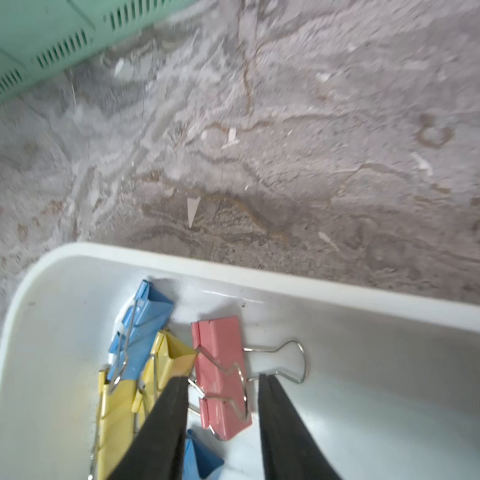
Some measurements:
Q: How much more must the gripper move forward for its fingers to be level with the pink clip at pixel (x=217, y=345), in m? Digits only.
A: 0.041
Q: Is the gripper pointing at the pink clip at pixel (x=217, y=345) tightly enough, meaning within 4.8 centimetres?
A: Yes
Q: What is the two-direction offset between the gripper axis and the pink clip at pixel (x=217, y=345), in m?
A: left: 0.005, down: 0.024
